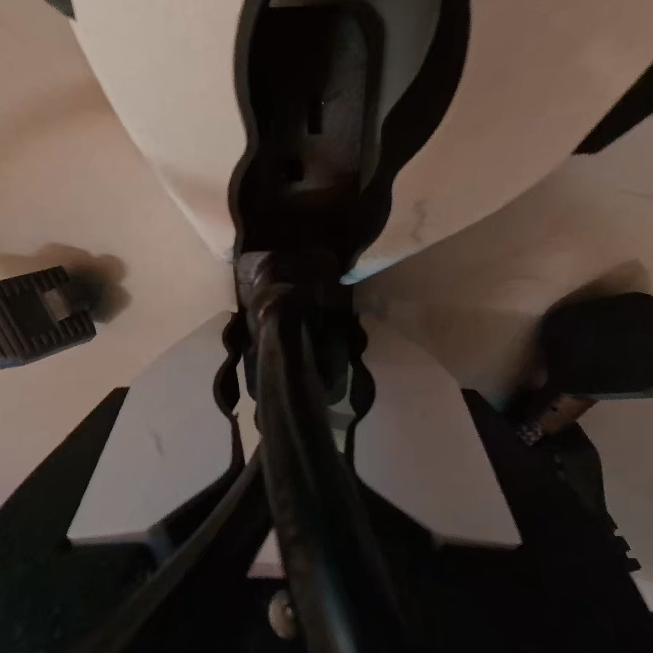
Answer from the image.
Operator: From the camera's point of view, which is nearer: the spot at column 202, row 293 or the spot at column 216, row 607?
1: the spot at column 216, row 607 2: the spot at column 202, row 293
Robot: 1
Operator: Which is farther away in this picture, the spot at column 637, row 182 or the spot at column 9, row 28?
1: the spot at column 637, row 182 2: the spot at column 9, row 28
Robot: 1
Operator: Give the 3D distance separating the spot at column 25, row 216 and the spot at column 105, row 273.
1: 3.2 centimetres 2: 1.0 centimetres 3: 0.6 centimetres 4: 1.8 centimetres
Robot: 1
